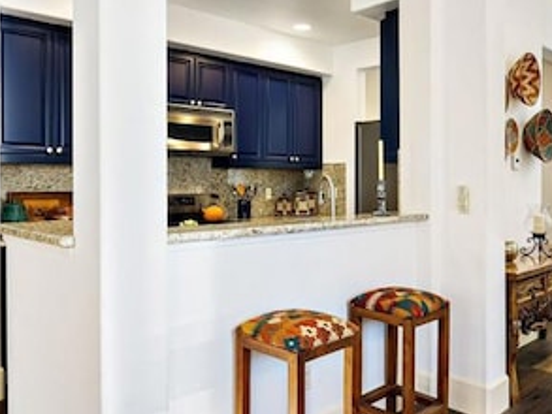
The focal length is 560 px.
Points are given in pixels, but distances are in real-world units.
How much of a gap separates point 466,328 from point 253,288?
4.32 ft

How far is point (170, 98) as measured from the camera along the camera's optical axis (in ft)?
15.6

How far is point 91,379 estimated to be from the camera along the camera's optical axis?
177 centimetres

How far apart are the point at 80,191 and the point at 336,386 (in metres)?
1.50

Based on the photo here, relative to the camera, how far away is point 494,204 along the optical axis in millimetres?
2807

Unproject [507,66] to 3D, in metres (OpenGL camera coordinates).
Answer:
(1.64, 0.99, -3.78)

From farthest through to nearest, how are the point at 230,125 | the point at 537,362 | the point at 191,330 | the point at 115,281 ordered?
the point at 230,125 → the point at 537,362 → the point at 191,330 → the point at 115,281

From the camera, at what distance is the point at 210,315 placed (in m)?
2.08

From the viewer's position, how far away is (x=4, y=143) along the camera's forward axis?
3.80 metres

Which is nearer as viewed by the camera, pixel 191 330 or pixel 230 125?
pixel 191 330

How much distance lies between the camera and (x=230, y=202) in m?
5.70

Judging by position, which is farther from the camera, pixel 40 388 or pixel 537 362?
pixel 537 362

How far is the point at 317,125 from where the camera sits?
241 inches

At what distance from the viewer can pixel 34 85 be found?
12.9 ft

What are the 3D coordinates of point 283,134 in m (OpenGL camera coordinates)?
(0.09, 0.77, -5.76)

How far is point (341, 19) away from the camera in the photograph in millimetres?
5024

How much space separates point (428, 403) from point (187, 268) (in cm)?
141

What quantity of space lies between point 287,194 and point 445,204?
3.38 metres

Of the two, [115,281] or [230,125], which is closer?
[115,281]

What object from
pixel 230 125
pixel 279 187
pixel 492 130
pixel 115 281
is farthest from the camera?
pixel 279 187

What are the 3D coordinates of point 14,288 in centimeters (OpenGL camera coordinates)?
(-106, -33, -234)

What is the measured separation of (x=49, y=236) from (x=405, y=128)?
1908mm

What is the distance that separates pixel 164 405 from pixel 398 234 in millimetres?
1482
